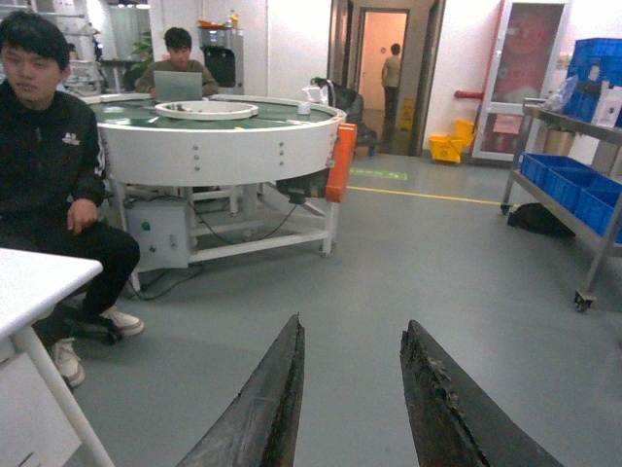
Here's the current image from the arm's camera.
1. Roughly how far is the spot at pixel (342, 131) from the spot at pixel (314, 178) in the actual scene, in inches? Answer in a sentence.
As the crow flies, the spot at pixel (342, 131) to the spot at pixel (314, 178) is 11.5 inches.
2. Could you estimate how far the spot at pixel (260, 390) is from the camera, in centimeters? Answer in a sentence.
The camera sees the spot at pixel (260, 390) at a depth of 7.3 centimeters.
